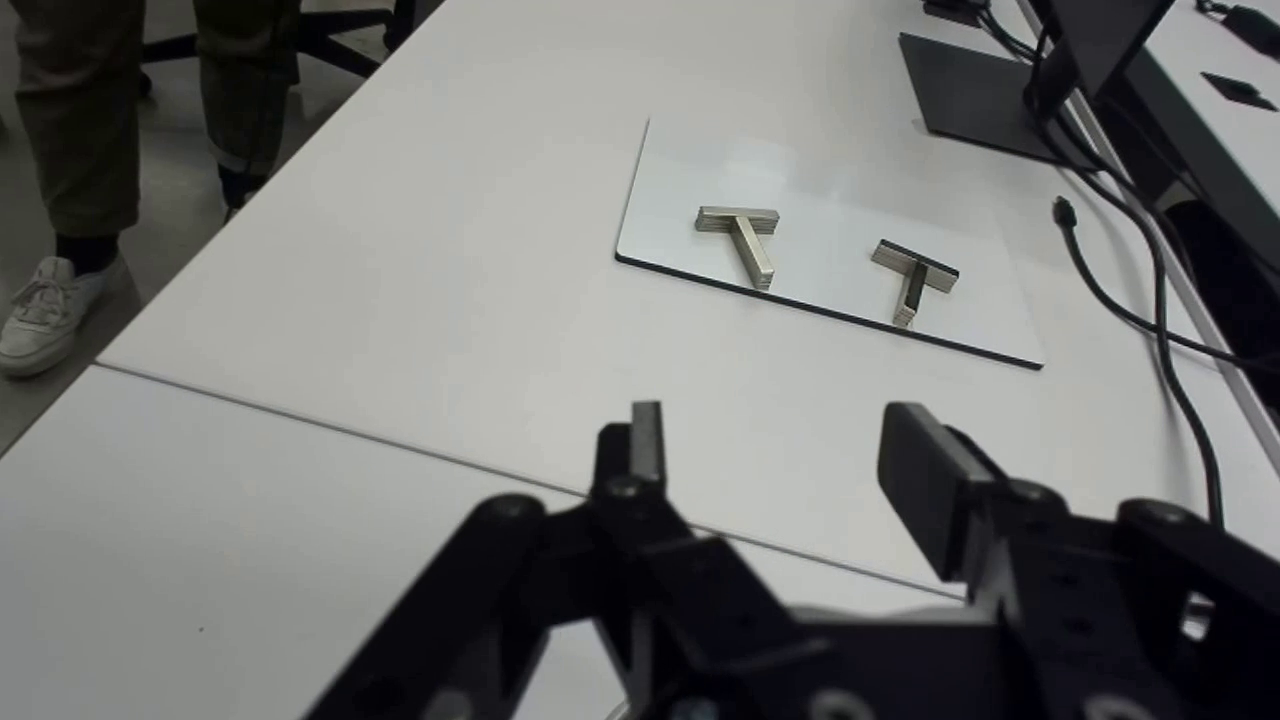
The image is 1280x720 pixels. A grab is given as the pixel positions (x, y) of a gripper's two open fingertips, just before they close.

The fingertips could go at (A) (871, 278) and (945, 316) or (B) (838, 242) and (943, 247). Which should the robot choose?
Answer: A

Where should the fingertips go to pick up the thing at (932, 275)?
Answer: [[885, 286], [930, 310]]

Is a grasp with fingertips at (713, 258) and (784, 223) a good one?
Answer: Yes

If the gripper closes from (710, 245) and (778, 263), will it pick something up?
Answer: Yes

